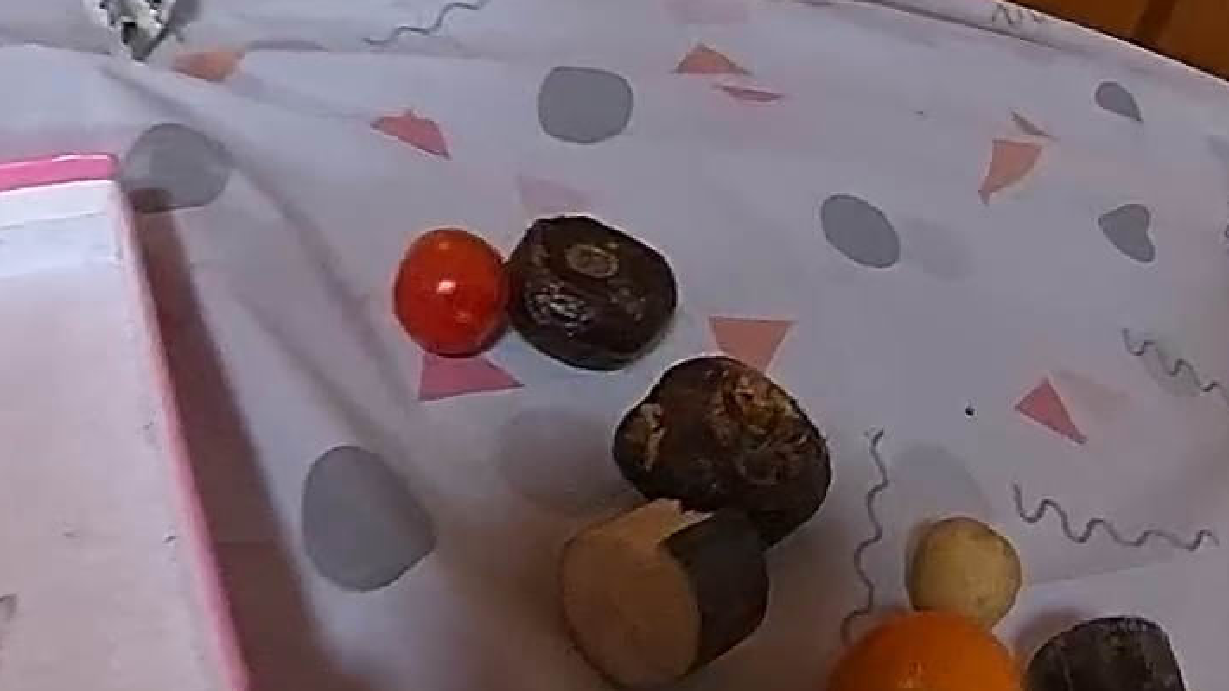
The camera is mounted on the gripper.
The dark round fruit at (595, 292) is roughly 4.1 cm across.
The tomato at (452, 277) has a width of 2.6 cm.
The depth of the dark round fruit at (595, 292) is 25.0 cm.
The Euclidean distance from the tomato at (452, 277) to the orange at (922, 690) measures 13.5 cm.
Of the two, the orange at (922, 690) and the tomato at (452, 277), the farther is the tomato.
